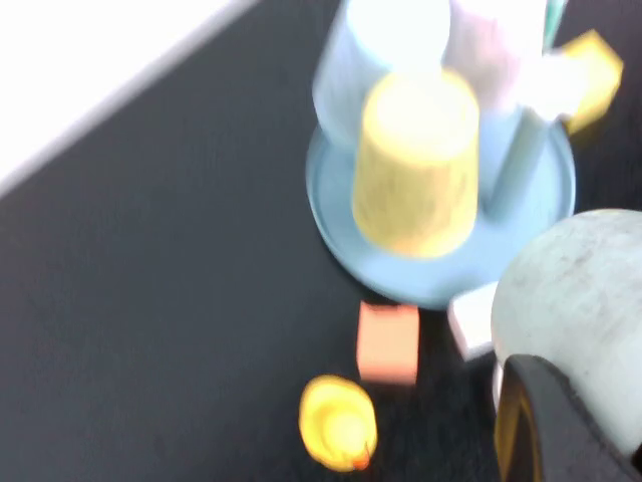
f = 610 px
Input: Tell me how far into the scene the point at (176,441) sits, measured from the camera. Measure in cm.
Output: 42.0 centimeters
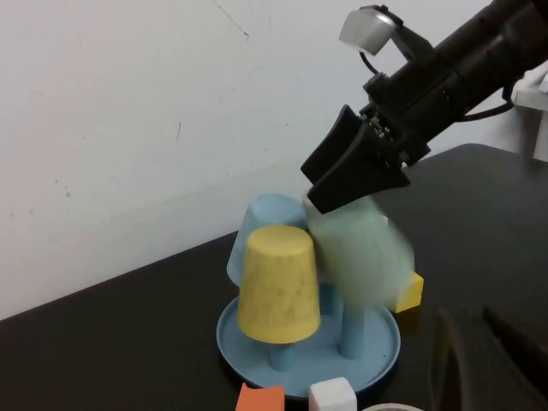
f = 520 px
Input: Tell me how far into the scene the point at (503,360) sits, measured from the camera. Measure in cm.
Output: 8.9 centimeters
